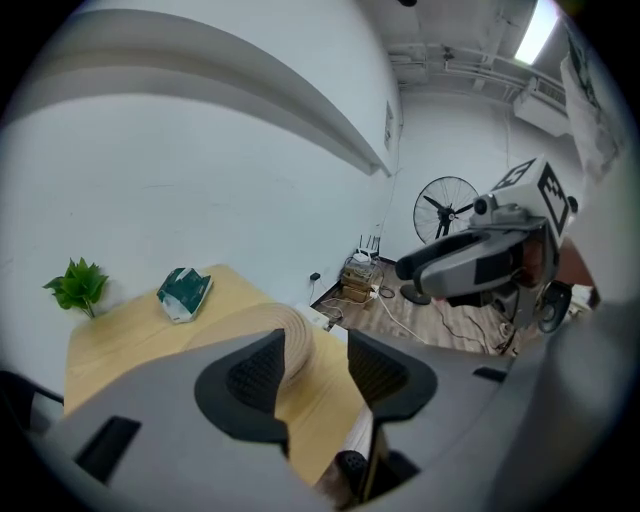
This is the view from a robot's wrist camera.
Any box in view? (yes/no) yes
